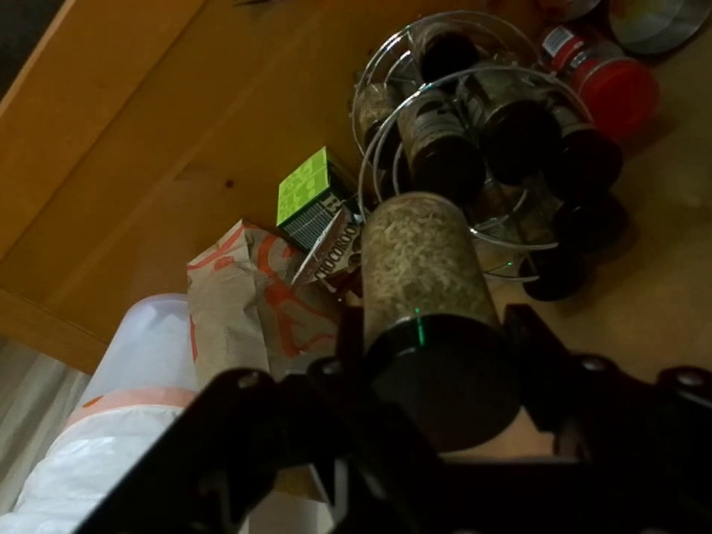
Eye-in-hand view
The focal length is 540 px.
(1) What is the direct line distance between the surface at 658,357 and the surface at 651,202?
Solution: 13.0 cm
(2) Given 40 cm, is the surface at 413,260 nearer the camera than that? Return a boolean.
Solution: true
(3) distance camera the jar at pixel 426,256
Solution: 18.2 cm
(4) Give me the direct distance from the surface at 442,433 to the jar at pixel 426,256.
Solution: 5.7 cm
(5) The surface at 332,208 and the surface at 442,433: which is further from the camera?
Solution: the surface at 332,208
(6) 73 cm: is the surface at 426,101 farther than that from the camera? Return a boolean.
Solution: false
